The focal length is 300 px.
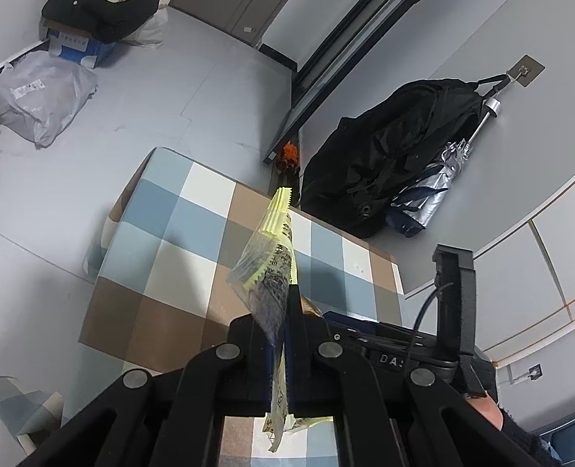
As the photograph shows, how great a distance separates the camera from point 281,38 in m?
2.00

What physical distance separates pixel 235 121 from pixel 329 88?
511mm

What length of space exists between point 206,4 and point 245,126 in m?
1.43

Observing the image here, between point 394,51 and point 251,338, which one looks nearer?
point 251,338

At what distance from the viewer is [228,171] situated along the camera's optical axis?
1049mm

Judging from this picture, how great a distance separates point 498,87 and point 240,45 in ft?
6.55

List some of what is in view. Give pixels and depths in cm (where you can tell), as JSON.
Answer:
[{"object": "light grey tiled floor", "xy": [191, 86], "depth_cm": 121.5}, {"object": "grey plastic bag", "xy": [37, 100], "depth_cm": 52.7}, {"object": "folded silver umbrella", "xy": [440, 192], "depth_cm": 49.7}, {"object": "wall hook", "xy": [526, 69]}, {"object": "black bag", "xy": [382, 163], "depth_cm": 53.1}, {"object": "dark-framed sliding door", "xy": [354, 52], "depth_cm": 81.9}]

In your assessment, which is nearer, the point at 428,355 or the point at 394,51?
the point at 428,355

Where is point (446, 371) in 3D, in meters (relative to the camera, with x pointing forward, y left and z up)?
(0.172, -0.113, -0.098)

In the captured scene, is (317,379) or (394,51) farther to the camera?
(394,51)

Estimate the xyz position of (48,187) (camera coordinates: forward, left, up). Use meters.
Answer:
(0.587, 0.630, 0.114)

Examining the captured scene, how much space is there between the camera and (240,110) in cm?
134.2

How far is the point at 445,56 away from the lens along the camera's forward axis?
0.65 metres

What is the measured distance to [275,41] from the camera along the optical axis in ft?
6.66

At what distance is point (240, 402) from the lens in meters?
0.06

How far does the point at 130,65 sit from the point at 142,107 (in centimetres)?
32.3

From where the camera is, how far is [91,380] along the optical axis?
0.17 m

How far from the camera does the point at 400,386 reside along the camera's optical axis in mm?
67
